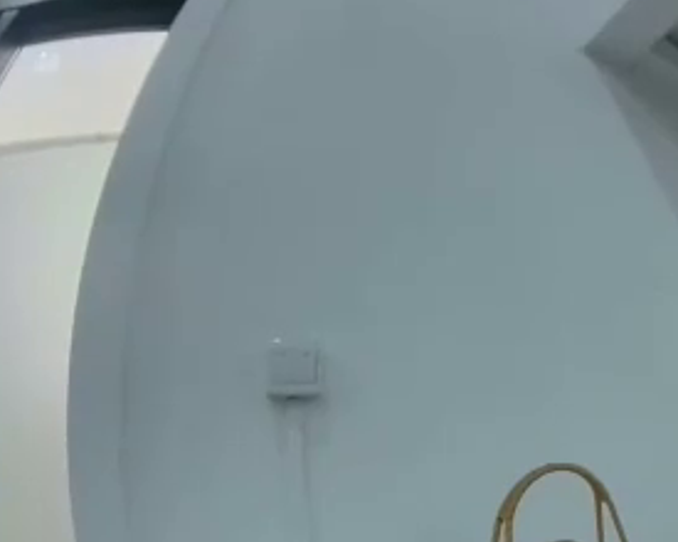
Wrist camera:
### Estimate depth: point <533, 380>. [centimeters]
64.9

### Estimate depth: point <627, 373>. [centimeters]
67.1

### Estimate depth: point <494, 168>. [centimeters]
84.0

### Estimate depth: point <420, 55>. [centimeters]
95.3

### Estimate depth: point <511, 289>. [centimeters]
72.4

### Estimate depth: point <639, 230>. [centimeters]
84.7

